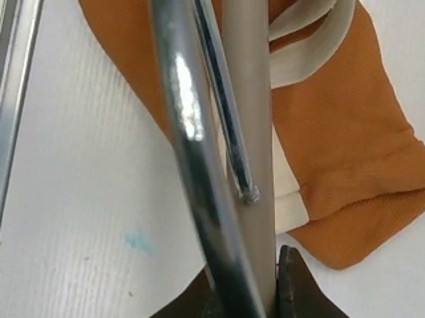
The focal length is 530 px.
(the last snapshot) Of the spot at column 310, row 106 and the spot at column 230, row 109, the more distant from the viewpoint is the spot at column 310, row 106.
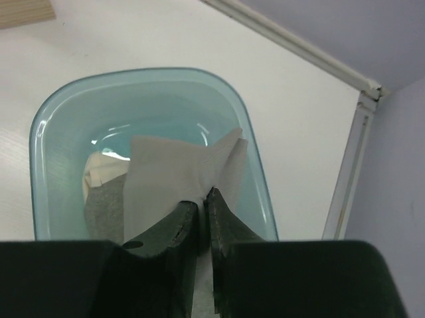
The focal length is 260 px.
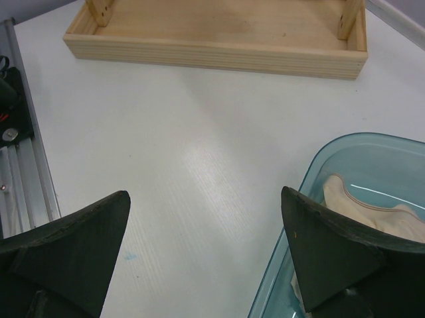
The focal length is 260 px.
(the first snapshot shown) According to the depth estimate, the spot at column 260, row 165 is 11.5 centimetres from the camera.
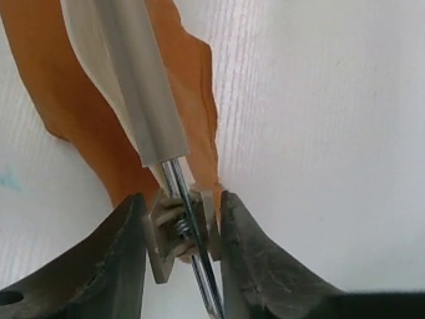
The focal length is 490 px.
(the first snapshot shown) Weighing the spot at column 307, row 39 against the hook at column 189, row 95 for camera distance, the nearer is the hook at column 189, row 95.
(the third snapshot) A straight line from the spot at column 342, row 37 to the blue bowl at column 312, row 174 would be 33.3 centimetres long.
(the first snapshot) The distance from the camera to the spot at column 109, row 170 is 31.2 centimetres.
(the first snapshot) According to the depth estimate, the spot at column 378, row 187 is 28.2 centimetres from the camera.
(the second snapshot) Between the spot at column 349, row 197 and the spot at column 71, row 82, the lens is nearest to the spot at column 71, row 82.
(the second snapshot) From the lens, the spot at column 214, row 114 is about 35.7 centimetres away.
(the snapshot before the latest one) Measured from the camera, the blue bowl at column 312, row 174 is 31.9 centimetres away.
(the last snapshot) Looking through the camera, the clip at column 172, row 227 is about 14.2 centimetres away.
